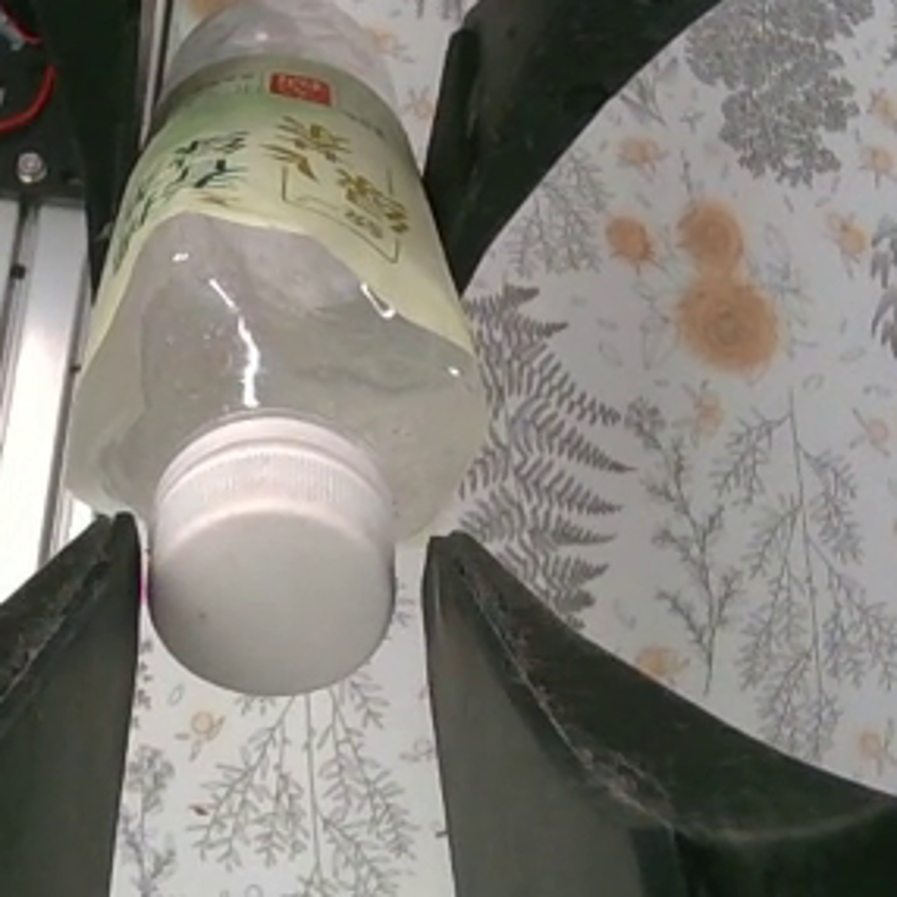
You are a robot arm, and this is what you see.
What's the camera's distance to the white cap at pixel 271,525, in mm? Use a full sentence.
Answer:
In this image, the depth of the white cap at pixel 271,525 is roughly 139 millimetres.
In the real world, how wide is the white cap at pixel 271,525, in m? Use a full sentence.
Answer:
The width across the white cap at pixel 271,525 works out to 0.028 metres.
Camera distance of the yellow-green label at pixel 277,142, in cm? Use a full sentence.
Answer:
In this image, the depth of the yellow-green label at pixel 277,142 is roughly 20.1 centimetres.
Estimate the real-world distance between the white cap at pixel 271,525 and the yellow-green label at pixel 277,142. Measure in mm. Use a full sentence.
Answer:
The estimated distance from the yellow-green label at pixel 277,142 to the white cap at pixel 271,525 is 83 millimetres.
